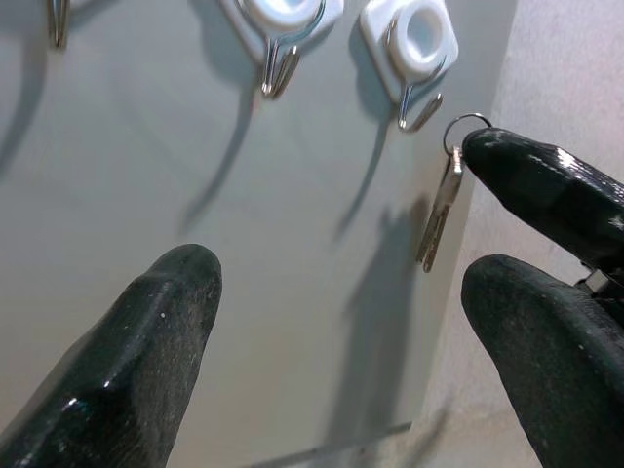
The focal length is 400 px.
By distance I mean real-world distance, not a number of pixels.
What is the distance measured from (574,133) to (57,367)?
1.025 feet

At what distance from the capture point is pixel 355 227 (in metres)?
0.18

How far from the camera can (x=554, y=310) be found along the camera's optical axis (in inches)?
2.79

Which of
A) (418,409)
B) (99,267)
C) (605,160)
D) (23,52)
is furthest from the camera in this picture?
(605,160)

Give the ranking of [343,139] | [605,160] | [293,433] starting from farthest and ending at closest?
[605,160] > [293,433] > [343,139]

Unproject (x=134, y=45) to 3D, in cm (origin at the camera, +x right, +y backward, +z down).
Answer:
(-5.7, -12.4, -5.9)

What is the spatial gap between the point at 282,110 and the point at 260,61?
0.02 meters

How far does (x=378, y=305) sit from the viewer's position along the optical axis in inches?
8.12

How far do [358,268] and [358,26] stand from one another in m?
0.11

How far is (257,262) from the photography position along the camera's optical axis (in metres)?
0.17

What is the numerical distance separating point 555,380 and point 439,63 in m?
0.15

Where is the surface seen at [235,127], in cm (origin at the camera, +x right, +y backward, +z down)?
(-2.9, -14.6, -3.9)

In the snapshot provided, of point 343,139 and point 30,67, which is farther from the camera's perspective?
point 343,139

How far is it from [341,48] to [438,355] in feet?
0.61

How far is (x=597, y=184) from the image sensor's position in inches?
5.65

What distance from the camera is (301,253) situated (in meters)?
0.17

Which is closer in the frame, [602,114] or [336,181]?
[336,181]

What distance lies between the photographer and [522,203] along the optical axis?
15.7 cm

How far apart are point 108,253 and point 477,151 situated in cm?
14.5

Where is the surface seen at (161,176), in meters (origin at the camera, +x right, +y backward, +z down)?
(-0.054, -0.138, -0.020)

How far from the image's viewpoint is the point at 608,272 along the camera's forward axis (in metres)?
0.15

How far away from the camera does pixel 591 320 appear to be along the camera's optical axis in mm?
67

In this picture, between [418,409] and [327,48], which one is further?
[418,409]
